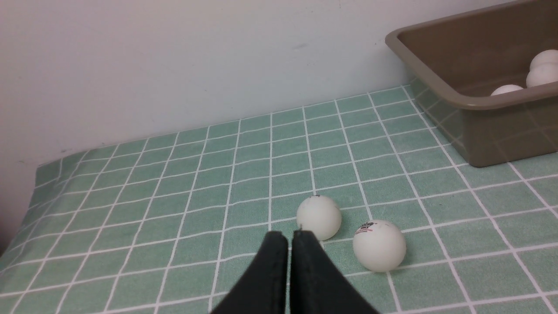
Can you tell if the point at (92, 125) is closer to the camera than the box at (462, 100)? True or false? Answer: false
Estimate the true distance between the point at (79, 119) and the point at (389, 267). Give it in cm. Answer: ~45.9cm
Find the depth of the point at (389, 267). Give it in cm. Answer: Close to 29.0cm.
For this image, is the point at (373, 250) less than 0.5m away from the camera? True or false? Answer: true
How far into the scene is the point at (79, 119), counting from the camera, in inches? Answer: Around 21.4in.
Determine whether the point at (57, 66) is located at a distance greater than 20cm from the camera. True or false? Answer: true
